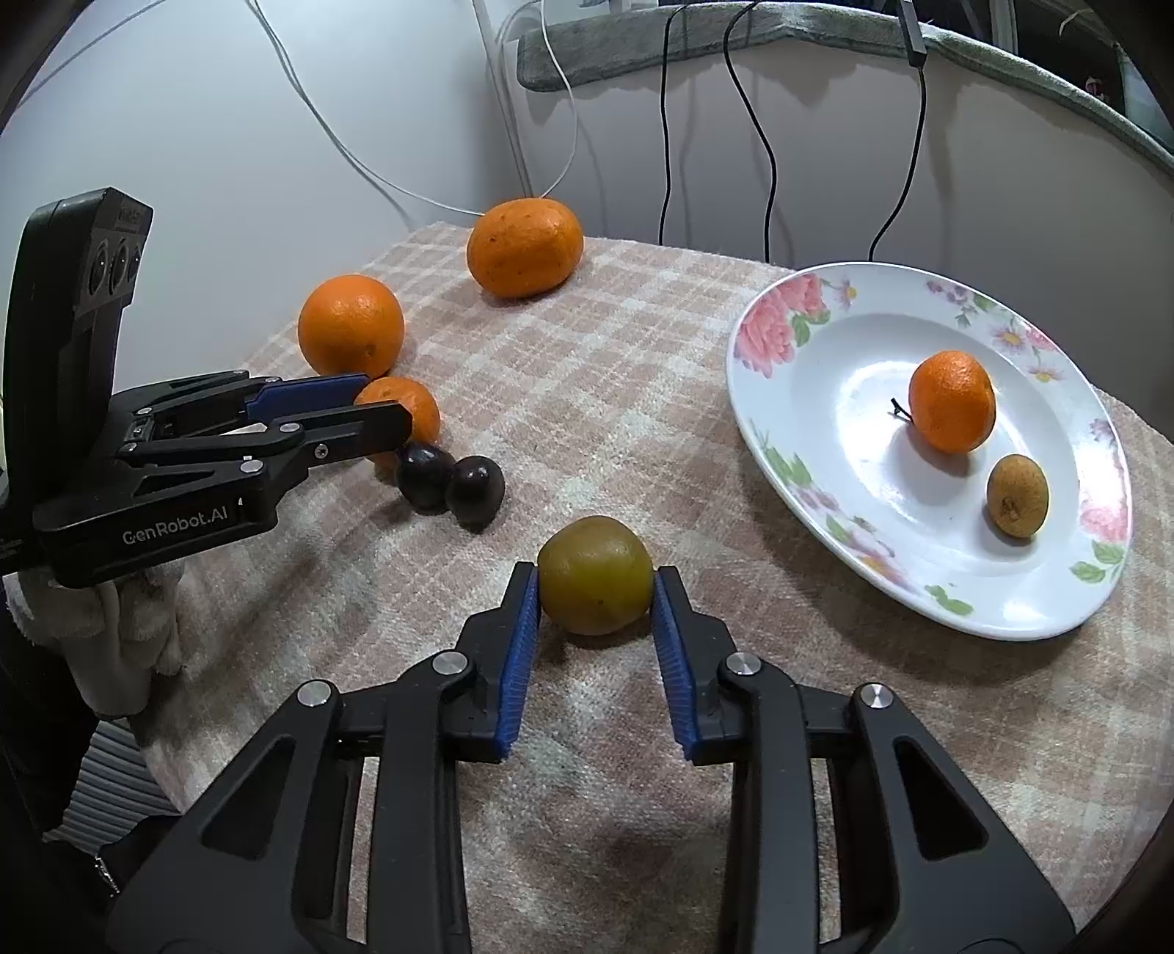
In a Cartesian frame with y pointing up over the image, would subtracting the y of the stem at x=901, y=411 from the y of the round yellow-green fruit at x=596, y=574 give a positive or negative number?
Negative.
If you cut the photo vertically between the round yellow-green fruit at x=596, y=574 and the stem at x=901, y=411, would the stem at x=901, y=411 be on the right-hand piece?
Yes.
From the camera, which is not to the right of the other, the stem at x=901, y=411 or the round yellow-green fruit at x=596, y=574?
The round yellow-green fruit.
